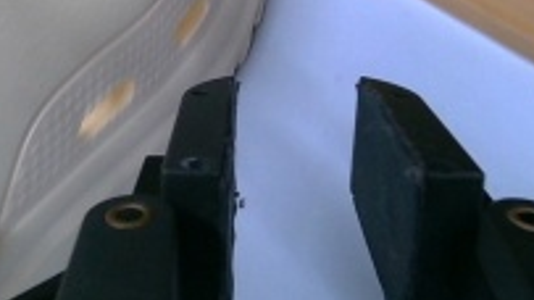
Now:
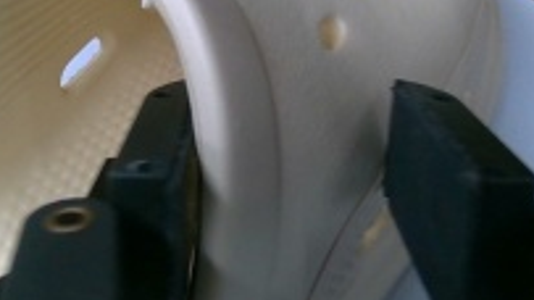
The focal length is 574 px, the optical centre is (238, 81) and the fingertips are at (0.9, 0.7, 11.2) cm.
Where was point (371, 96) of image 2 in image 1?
out of view
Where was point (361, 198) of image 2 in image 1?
[67, 84]
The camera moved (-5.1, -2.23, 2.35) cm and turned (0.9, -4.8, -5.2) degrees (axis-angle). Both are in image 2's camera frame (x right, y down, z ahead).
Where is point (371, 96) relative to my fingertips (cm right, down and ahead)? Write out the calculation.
Match in image 1: out of view, so can't triangulate
Depth by eye ≈ 9.3 cm
Right of the camera = (x − centre x) × depth ÷ focal length = (371 − 238) × 9.3 ÷ 574 = 2.2 cm
Down from the camera = (y − centre y) × depth ÷ focal length = (96 − 81) × 9.3 ÷ 574 = 0.2 cm
Offset = (right, down, depth) − fingertips = (2.2, 0.2, 9.3) − (0.9, 0.7, 11.2) = (1.3, -0.5, -1.9) cm
Would closing now pinch that exact spot? yes
